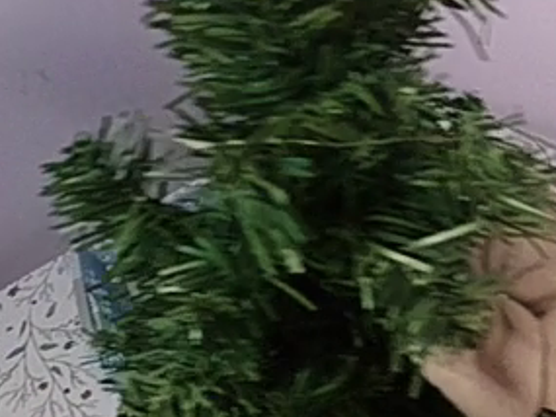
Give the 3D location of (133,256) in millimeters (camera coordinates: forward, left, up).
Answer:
(209, 46, -15)

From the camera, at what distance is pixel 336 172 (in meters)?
0.176

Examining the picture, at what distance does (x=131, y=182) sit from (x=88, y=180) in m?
0.015

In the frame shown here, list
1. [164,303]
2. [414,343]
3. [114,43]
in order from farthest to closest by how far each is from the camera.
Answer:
[114,43] → [164,303] → [414,343]

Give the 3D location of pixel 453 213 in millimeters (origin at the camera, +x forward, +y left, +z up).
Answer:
(175, -47, -2)

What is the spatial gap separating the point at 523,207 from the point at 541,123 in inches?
24.92

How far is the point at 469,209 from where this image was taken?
0.175m

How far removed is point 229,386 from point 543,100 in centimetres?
65.7

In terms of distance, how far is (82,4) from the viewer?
30.07 inches

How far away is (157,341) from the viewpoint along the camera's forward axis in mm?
191

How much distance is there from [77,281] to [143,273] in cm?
58.8

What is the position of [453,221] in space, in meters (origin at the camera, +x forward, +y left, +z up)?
(0.175, -0.047, -0.004)

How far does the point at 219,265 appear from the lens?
188mm

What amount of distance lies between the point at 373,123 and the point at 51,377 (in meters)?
0.562

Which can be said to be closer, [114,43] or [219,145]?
[219,145]

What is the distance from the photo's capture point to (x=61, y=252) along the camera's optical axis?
0.882 metres

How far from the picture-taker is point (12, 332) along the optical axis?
711 millimetres

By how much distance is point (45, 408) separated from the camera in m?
0.604

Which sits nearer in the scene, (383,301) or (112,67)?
(383,301)

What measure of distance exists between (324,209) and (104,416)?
47.8 centimetres

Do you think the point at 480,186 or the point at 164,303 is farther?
the point at 164,303

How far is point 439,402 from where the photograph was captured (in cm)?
18.7

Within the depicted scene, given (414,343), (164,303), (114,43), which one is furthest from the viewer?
(114,43)
